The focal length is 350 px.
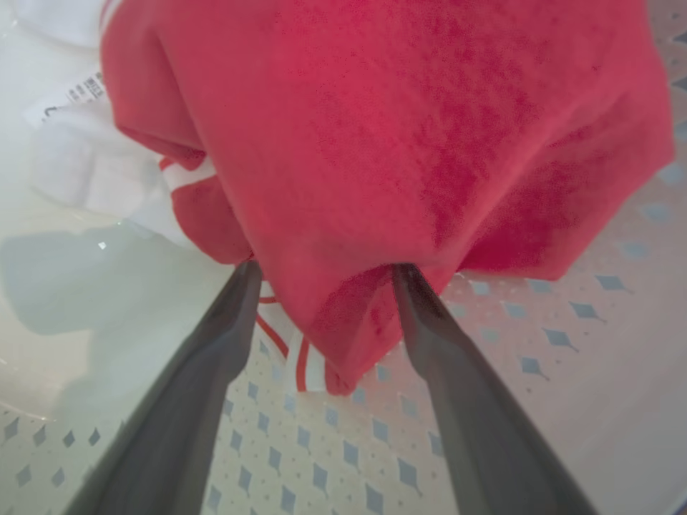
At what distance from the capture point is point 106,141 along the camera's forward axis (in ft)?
0.44

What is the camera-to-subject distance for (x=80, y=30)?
4.74 inches

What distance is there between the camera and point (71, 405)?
15.7cm

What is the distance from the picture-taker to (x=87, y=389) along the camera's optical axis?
16.1 cm

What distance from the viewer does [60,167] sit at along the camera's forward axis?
134mm

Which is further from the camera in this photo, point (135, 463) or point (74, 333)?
point (74, 333)

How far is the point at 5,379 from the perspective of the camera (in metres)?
0.15

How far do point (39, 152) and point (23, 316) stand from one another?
0.242ft

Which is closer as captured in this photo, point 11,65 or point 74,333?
point 11,65

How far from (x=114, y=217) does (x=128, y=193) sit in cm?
1.4

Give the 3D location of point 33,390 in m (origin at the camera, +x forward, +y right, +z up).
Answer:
(0.154, -0.141, -0.061)

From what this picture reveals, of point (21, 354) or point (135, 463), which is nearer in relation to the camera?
point (135, 463)

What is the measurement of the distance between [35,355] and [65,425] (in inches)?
1.36

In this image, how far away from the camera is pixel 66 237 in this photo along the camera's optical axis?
0.478ft

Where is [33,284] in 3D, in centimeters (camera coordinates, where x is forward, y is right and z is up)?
(14.7, -13.4, -1.2)

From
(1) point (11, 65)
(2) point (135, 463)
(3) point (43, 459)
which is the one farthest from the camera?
(3) point (43, 459)

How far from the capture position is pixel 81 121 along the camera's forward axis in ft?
0.43

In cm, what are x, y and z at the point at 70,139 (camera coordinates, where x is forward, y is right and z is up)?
(13.2, -10.7, 4.6)

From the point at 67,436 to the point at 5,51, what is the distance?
0.16m

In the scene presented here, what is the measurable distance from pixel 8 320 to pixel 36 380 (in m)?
0.03

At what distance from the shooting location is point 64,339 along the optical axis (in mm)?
158

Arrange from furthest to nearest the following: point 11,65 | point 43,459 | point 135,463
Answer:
point 43,459
point 11,65
point 135,463

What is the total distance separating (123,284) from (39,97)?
3.24 inches
